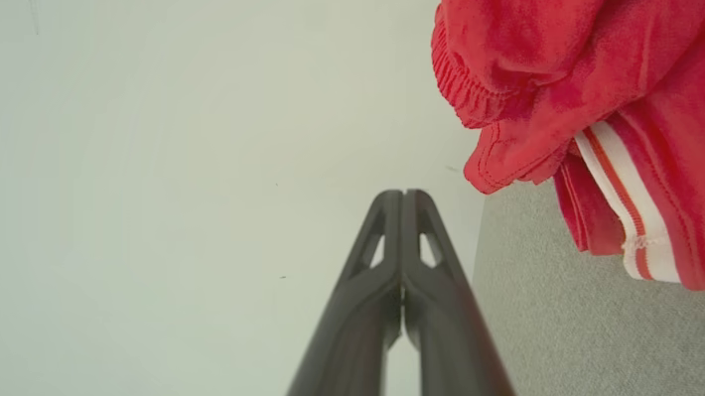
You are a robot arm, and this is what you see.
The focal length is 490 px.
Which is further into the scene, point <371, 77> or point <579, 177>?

Point <371, 77> is more distant.

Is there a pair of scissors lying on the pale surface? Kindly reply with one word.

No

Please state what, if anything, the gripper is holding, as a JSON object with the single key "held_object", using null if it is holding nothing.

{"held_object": null}

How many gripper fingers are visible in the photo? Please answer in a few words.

Two gripper fingers

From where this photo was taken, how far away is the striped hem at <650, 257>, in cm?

14 centimetres or so.

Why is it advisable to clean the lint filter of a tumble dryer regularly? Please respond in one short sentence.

Accumulated lint restricts airflow and can create a fire hazard.

